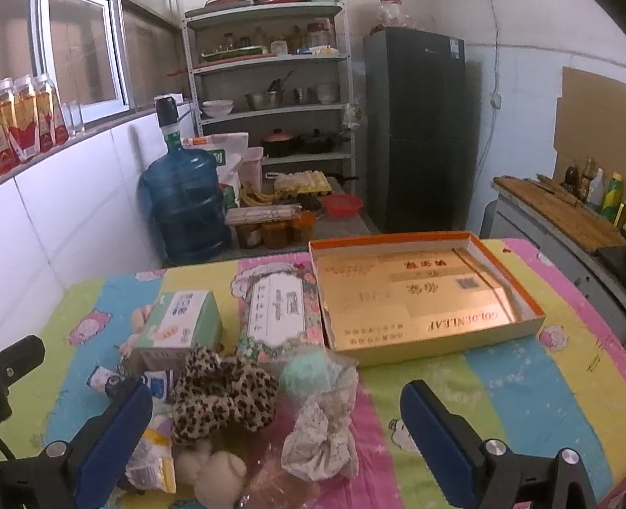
How far into the scene is the dark fridge at pixel (414, 129), counting from the camera? Answer in a sentence.
The z-distance from the camera to the dark fridge at pixel (414, 129) is 180.0 cm.
Find the distance between the cream plush toy at pixel (213, 479) and the pale floral scrunchie at pixel (320, 436). Answer in a sentence.
The direct distance between the cream plush toy at pixel (213, 479) and the pale floral scrunchie at pixel (320, 436) works out to 9.3 cm.
Guess how far the floral box at pixel (278, 317) is from the lens. Answer in a sentence.
By my estimate, the floral box at pixel (278, 317) is 30.3 cm from the camera.
For this image, determine the depth of the pale floral scrunchie at pixel (320, 436). Answer in a sentence.
From where the picture was taken, the pale floral scrunchie at pixel (320, 436) is about 19.1 cm away.
